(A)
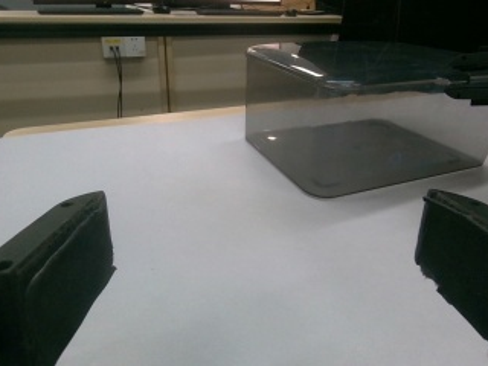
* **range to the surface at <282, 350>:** 168 mm
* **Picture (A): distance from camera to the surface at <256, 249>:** 233 mm
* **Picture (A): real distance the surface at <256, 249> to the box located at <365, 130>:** 130 mm
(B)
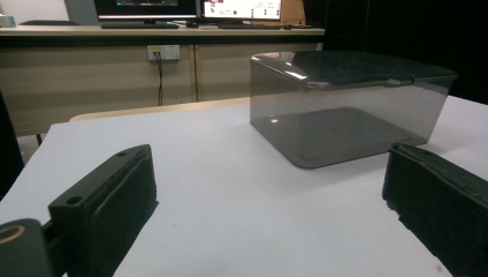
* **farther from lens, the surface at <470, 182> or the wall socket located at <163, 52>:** The wall socket located at <163, 52>
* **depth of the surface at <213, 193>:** 249 mm
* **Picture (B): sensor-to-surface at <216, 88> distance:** 1633 mm
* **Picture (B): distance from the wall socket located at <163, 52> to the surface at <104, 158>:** 1202 mm
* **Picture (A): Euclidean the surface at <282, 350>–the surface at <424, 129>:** 230 mm
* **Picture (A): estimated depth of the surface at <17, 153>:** 348 mm
